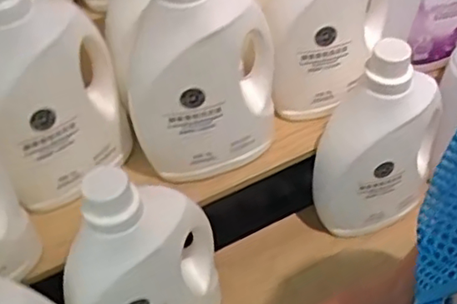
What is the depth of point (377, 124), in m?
0.79
